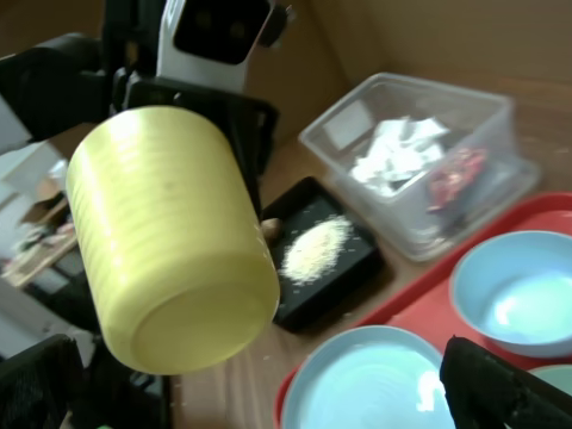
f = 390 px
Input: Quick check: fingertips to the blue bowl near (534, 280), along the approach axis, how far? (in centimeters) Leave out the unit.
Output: 24.3
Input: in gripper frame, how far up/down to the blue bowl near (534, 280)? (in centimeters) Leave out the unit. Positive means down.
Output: 14.4
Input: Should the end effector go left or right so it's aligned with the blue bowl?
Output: right
